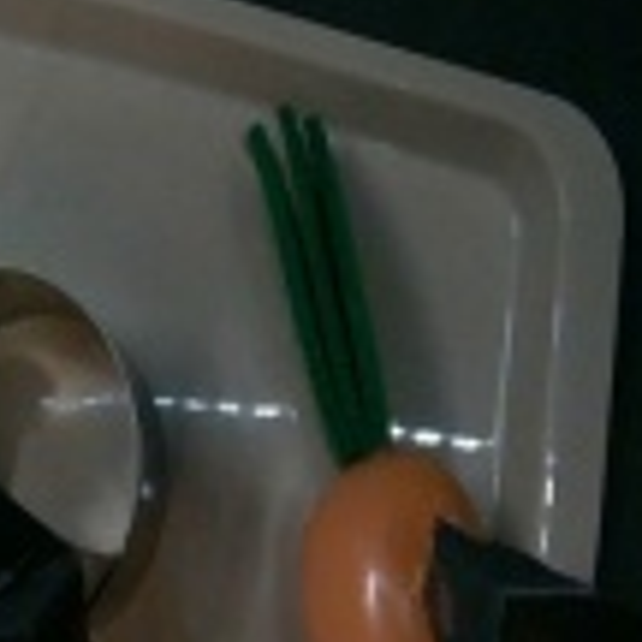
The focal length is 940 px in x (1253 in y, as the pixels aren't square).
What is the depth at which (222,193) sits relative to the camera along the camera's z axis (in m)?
0.203

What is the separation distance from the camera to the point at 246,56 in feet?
0.662

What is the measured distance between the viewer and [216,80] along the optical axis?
0.206 m

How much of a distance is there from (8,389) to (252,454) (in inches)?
2.11

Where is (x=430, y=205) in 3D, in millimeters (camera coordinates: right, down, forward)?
(22, -18, 203)

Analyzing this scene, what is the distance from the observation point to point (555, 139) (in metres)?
0.199

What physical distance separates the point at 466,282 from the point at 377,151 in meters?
0.028

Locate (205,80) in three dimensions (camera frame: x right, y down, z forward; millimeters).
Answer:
(-25, -39, 206)

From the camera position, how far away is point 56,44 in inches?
8.22

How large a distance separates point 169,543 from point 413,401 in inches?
2.17

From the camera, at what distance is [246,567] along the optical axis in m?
0.189

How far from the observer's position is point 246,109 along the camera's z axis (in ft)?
0.677

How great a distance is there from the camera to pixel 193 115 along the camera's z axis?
0.676 ft

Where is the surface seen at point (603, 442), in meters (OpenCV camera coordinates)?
(0.055, 0.018, 0.190)

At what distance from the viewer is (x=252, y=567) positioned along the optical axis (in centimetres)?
18.9
